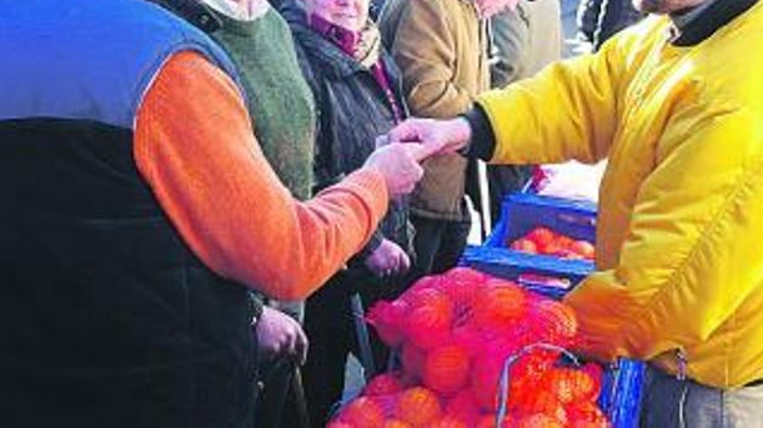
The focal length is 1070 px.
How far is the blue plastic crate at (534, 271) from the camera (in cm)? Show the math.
Endpoints: (460, 260), (581, 281)
True span ≈ 33.5 cm
Span in pixels = √((581 - 460)² + (281 - 260)²) = 123 px
Distance = focal length · true span / span in pixels = 1070 · 33.5 / 123 = 291.4 cm
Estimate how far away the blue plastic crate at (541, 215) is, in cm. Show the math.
Endpoints: (485, 243), (595, 238)
True span ≈ 37.2 cm
Span in pixels = √((595 - 485)² + (243 - 238)²) = 110 px
Distance = focal length · true span / span in pixels = 1070 · 37.2 / 110 = 361.9 cm
